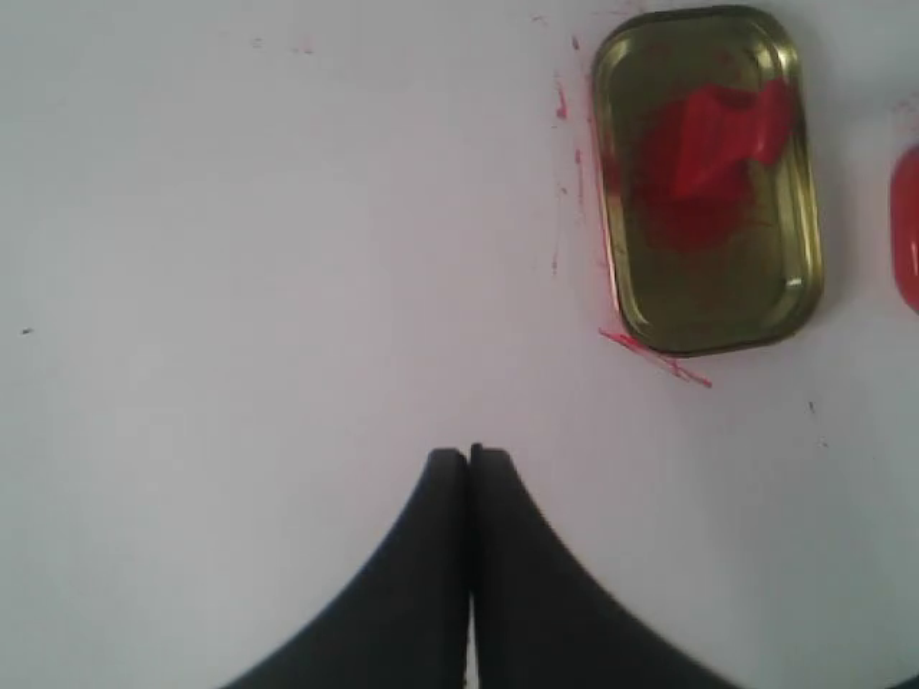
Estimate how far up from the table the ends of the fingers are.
15.7 centimetres
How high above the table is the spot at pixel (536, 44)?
0.0 centimetres
